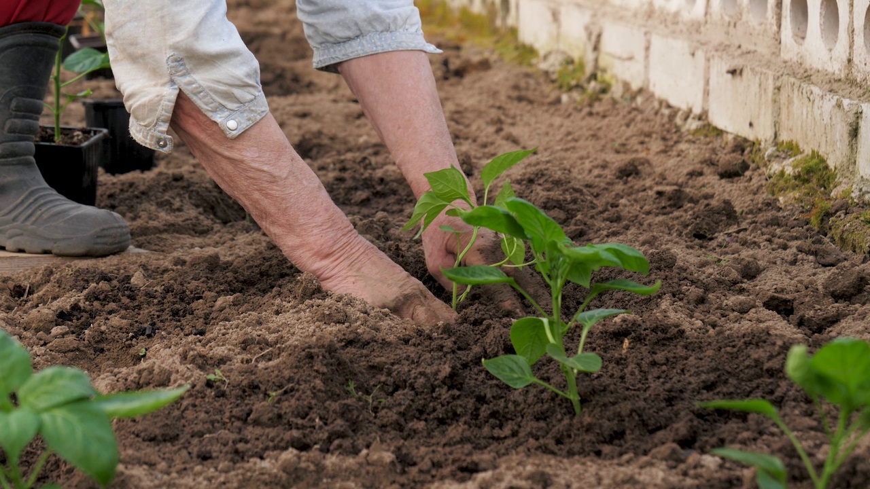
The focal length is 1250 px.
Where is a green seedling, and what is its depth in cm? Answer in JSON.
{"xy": [557, 278], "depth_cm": 126.3}
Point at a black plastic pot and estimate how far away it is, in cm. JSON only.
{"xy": [72, 166], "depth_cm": 189.4}
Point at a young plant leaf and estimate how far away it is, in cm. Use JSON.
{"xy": [137, 402], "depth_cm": 108.4}
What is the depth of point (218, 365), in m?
1.387
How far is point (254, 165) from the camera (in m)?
1.488
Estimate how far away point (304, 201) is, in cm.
150.9
